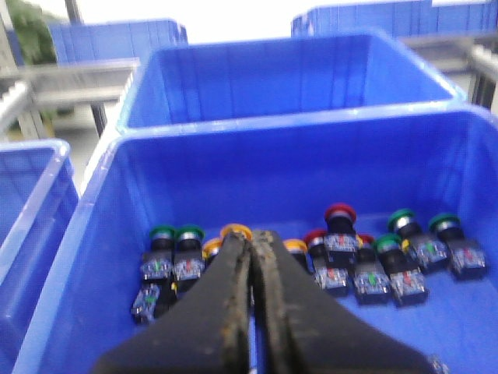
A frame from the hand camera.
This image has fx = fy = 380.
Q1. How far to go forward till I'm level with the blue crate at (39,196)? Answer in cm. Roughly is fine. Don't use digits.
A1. twenty-three centimetres

